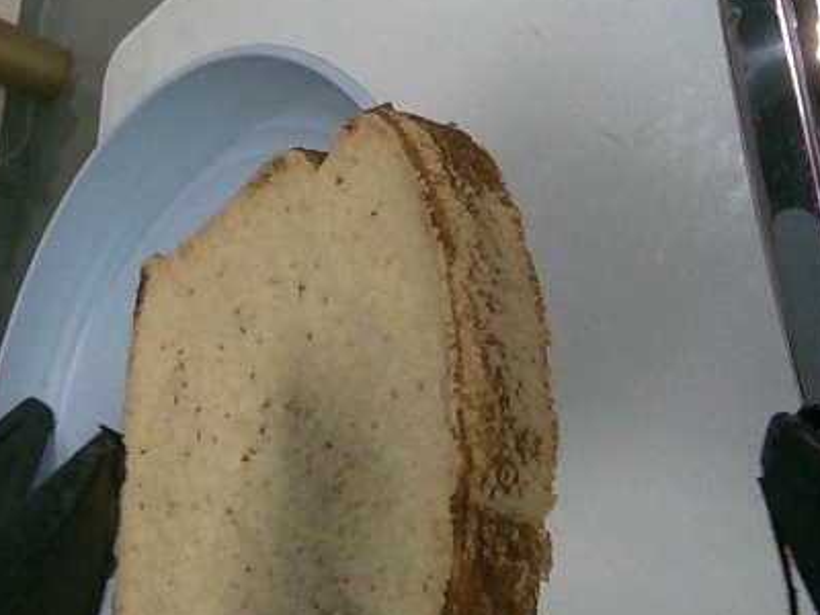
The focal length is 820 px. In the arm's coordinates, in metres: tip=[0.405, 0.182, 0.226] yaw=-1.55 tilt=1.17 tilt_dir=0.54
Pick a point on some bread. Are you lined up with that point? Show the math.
Bread: pixel (339, 433)
Going straight down, the gripper lands at: (410, 441)
Offset right in the picture ≈ -0.016 m
Offset up in the picture ≈ 0.003 m
Picture right, in the arm's axes = (cos(yaw), sin(yaw)) = (cos(-1.55), sin(-1.55)) = (0.021, -1.000)
Picture up, in the arm's axes = (-sin(yaw), cos(yaw)) = (1.000, 0.021)
Move = offset right * picture right + offset up * picture up = -0.016 * (0.021, -1.000) + 0.003 * (1.000, 0.021) = (0.003, 0.016) m
Target = tip + move = (0.405, 0.182) + (0.003, 0.016) = (0.408, 0.198) m
Length of the move = sqrt(0.003^2 + 0.016^2) = 0.016 m
Lined up (within 0.02 m)? 0.016 < 0.02, so yes
